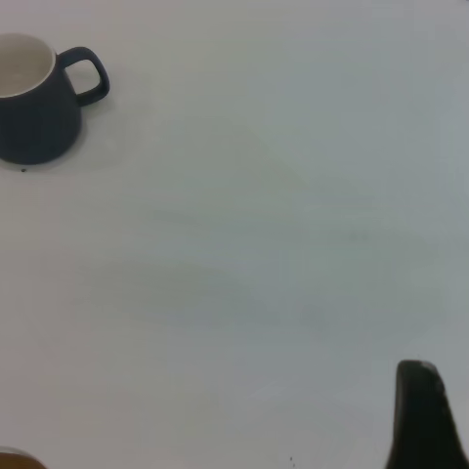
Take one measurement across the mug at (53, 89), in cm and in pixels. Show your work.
Physical size ≈ 9.8 cm
Edge pixels: (53, 51), (53, 159)
Apparent size = 159 - 51 = 108 px
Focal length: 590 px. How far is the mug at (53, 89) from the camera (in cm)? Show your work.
Depth = focal length * physical size / apparent size = 590 * 9.8 / 108 = 53.5 cm
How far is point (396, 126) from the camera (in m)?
0.604
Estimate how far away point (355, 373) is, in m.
0.471
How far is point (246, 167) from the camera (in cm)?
56.1
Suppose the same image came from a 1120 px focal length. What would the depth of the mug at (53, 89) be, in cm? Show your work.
Depth = focal length * physical size / apparent size = 1120 * 9.8 / 108 = 101.6 cm
